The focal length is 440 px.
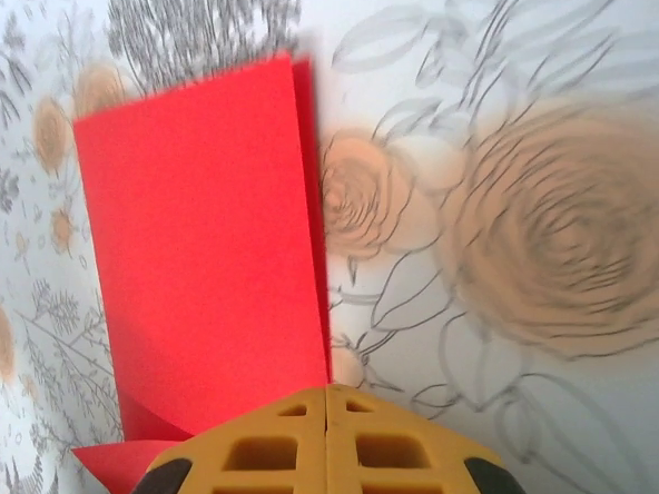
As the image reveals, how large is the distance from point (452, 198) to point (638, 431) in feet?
0.150

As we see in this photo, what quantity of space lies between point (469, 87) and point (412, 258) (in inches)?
1.27

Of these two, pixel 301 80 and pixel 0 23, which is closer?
pixel 301 80

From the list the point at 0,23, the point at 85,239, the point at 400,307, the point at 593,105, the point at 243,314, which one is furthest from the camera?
the point at 0,23

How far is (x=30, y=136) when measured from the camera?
18.6 cm

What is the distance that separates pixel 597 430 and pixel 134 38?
0.151 metres

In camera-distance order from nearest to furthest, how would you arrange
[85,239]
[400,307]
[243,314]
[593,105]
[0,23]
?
1. [593,105]
2. [400,307]
3. [243,314]
4. [85,239]
5. [0,23]

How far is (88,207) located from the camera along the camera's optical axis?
0.158m

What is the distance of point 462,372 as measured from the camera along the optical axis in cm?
8.2

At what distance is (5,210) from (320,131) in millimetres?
201

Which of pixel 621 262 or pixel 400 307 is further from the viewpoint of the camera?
pixel 400 307

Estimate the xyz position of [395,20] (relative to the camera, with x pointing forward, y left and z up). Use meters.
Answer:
(0.082, -0.012, 0.042)

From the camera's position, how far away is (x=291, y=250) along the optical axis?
0.101 meters

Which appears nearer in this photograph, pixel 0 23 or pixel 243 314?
pixel 243 314

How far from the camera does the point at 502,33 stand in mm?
71

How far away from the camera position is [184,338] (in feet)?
0.421

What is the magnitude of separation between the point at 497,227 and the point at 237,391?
0.261 ft

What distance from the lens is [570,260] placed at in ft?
0.226

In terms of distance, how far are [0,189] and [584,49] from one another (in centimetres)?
25.3

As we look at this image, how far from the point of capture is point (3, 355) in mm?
244

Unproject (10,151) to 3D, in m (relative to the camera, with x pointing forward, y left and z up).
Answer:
(0.202, 0.150, 0.045)

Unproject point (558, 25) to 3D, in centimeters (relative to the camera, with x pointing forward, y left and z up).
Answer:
(6.6, -3.5, 3.4)

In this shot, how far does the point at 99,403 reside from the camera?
0.176m
